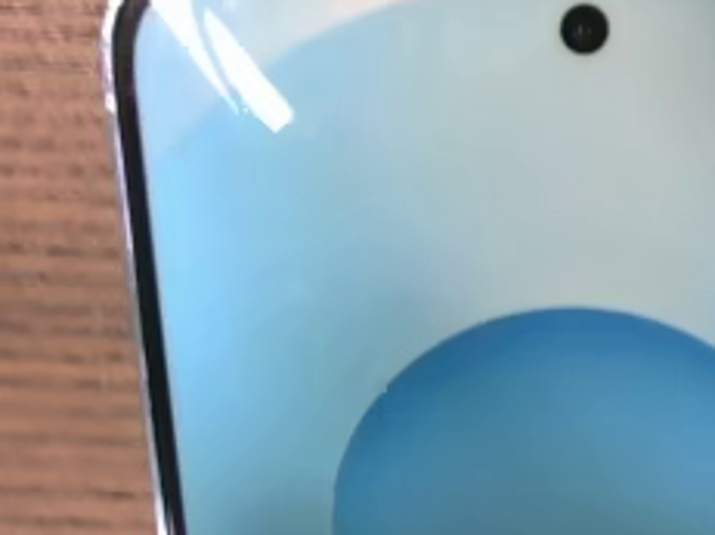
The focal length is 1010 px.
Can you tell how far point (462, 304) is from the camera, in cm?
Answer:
Roughly 7.7 centimeters.
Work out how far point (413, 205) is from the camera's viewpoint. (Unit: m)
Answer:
Somewhere near 0.076 meters.
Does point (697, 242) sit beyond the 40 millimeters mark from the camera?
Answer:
Yep
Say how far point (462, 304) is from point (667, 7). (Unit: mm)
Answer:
Estimated: 26 millimeters.
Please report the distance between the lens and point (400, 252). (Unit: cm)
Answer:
It's 7.7 centimeters away.
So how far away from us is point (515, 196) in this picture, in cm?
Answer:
Point (515, 196) sits about 7.4 centimeters away.
